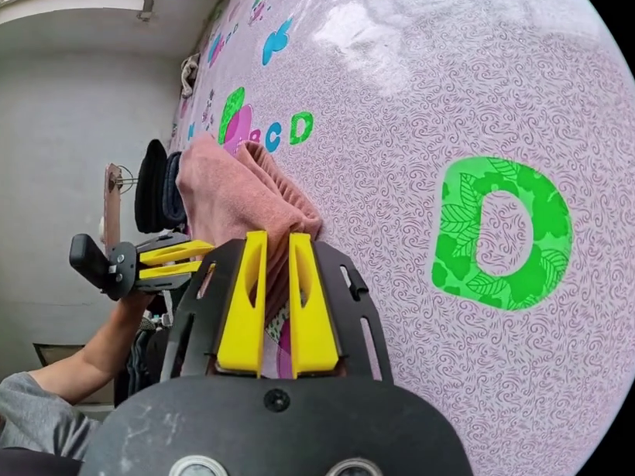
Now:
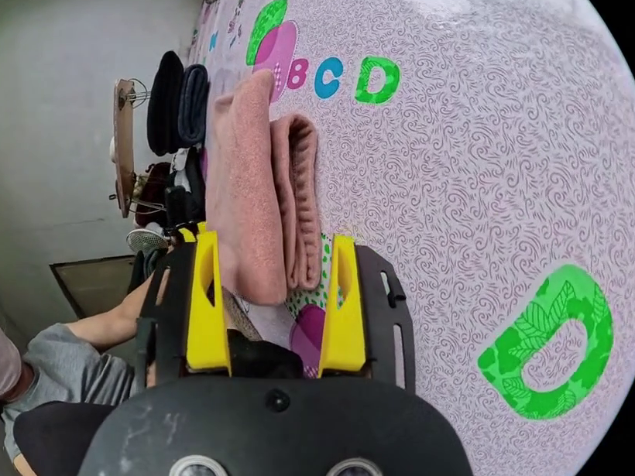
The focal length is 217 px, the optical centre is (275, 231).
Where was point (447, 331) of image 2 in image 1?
[394, 269]
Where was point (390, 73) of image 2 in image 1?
[308, 120]
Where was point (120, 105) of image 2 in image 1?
[110, 188]
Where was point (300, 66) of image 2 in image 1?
[255, 136]
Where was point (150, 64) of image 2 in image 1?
[135, 155]
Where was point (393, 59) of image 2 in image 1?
[308, 110]
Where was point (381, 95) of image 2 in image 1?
[304, 135]
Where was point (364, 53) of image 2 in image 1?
[292, 113]
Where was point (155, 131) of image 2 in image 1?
[142, 211]
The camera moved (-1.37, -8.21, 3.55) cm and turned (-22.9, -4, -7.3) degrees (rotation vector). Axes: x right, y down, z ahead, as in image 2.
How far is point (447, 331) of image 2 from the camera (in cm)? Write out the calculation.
In image 1: (394, 269)
Lens distortion: too large to triangulate
Estimated depth ~ 10.5 cm
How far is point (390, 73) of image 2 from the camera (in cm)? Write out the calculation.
In image 1: (308, 120)
Lens distortion: too large to triangulate
Estimated depth ~ 12.4 cm
